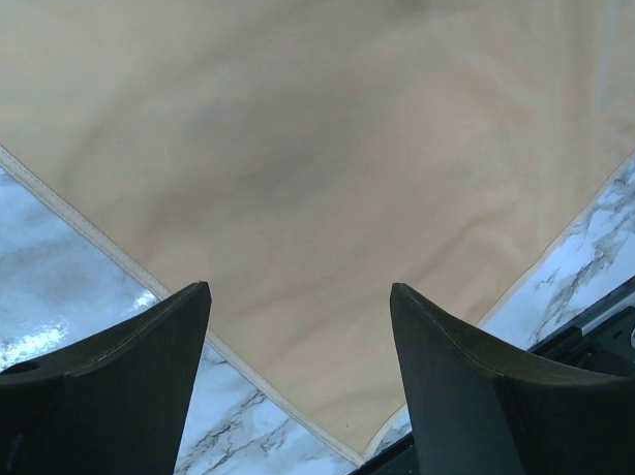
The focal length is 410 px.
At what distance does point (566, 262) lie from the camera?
15.38 inches

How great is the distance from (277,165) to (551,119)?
0.250 m

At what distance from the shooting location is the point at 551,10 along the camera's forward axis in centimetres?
32.0

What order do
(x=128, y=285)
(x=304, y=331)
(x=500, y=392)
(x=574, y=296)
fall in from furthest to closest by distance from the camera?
(x=574, y=296) > (x=304, y=331) > (x=128, y=285) > (x=500, y=392)

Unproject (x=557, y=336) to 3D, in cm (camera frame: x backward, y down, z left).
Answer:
(-40.8, 10.1, -24.5)

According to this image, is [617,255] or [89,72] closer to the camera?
[89,72]

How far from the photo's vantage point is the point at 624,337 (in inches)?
17.61

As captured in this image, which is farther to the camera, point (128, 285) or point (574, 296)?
point (574, 296)

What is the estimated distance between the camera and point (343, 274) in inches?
11.22

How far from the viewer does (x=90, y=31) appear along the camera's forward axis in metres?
0.197

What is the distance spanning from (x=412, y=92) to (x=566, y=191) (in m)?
0.195

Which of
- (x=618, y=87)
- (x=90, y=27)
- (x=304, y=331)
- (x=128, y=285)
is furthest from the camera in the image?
(x=618, y=87)

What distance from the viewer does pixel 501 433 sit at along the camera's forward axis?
0.063 meters

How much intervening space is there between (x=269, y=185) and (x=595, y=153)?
32.0cm

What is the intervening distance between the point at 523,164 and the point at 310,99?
200mm

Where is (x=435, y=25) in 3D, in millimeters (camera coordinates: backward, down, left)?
(-278, -146, -81)

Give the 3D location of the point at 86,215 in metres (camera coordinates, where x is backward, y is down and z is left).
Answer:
(-0.211, -0.012, 0.121)

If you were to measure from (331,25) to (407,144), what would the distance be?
3.68 inches

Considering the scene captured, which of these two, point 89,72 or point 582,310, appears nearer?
point 89,72

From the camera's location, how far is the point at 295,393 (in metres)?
0.287

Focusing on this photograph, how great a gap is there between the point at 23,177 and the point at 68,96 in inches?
1.79

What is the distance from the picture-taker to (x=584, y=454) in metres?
0.049

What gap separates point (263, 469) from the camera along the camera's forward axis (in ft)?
0.946
